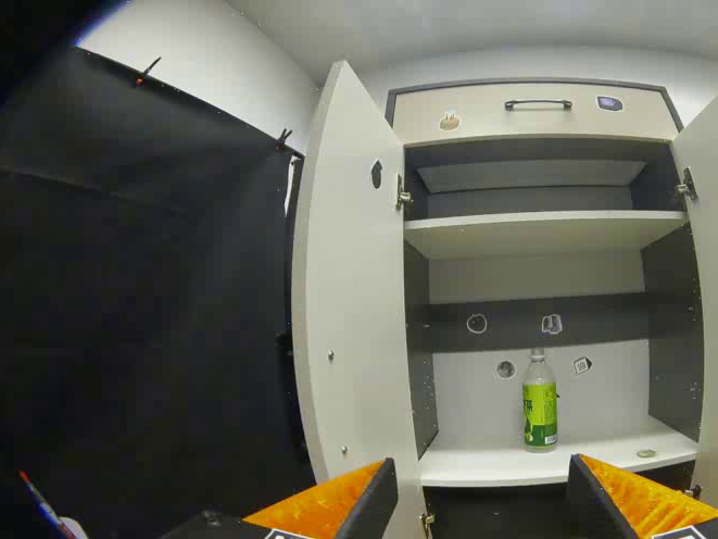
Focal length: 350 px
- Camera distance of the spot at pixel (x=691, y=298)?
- It's about 35.8cm away.
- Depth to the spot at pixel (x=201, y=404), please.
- 81.8cm from the camera.
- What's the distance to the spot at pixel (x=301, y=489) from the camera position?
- Looks like 98.2cm.
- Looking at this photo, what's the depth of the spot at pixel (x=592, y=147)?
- Approximately 46.2cm.
